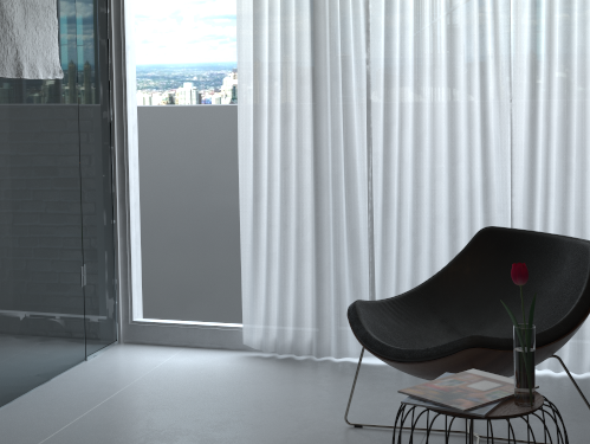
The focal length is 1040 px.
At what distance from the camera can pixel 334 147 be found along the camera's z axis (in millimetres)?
4649

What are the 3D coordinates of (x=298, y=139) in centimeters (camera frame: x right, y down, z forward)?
(2, -37, 469)

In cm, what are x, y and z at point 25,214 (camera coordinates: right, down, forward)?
(-111, -3, 425)

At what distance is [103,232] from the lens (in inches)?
195

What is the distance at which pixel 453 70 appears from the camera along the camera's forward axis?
4.44 meters

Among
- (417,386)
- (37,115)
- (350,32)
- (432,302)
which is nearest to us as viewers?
(417,386)

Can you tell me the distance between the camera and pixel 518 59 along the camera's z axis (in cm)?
440

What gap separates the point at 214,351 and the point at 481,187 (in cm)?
148

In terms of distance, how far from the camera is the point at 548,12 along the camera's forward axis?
4334 millimetres

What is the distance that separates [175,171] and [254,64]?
28.0 inches

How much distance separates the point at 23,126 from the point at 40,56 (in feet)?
1.06

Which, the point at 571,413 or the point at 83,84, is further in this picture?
the point at 83,84

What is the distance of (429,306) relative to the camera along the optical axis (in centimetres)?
398

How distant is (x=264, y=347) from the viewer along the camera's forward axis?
16.0 ft

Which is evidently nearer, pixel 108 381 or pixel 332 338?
pixel 108 381

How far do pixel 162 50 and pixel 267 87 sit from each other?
59 cm

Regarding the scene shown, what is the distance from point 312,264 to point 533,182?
106 centimetres

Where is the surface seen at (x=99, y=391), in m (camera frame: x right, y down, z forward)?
(-0.81, 0.70, 4.35)

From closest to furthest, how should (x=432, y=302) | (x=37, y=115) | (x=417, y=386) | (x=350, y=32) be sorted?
(x=417, y=386) → (x=432, y=302) → (x=37, y=115) → (x=350, y=32)

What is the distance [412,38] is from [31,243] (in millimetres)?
1851

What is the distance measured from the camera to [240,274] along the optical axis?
500cm

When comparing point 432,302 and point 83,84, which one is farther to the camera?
point 83,84

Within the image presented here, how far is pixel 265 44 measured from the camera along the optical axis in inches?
186
